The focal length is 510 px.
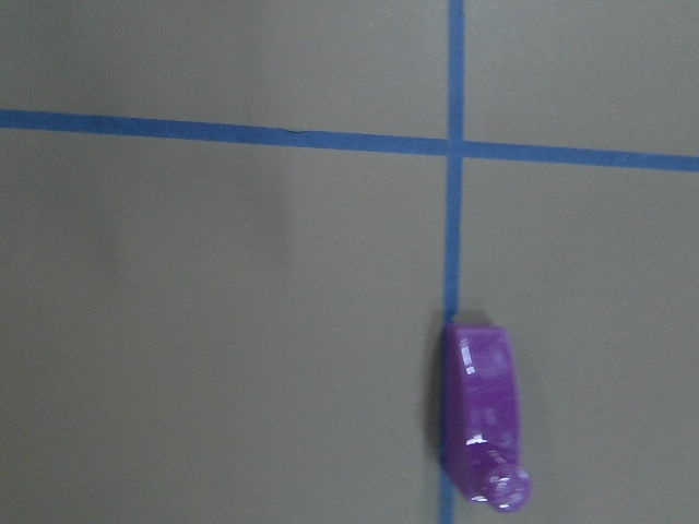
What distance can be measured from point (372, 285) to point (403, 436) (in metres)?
0.094

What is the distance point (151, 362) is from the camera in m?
0.289

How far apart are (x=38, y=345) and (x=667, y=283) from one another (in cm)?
37.9

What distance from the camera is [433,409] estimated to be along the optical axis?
309mm

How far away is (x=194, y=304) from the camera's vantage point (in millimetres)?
290

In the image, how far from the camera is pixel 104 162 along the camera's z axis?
0.280 metres

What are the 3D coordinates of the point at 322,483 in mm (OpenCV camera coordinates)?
(-16, 130, 304)

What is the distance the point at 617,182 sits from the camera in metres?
0.315

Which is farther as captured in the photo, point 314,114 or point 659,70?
point 659,70

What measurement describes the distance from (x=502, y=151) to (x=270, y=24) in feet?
0.505

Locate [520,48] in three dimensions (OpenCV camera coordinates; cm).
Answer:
(10.2, -13.0, 30.4)

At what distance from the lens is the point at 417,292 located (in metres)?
0.304

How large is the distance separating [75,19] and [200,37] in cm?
6.7

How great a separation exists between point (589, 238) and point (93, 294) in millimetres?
295

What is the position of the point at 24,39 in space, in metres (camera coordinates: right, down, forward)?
(-0.176, -0.122, 0.272)

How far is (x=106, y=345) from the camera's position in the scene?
11.24 inches

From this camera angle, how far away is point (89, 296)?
0.283 metres

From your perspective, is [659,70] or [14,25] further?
[659,70]

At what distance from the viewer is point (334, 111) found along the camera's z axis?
0.963 ft

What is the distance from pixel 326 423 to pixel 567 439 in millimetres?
153
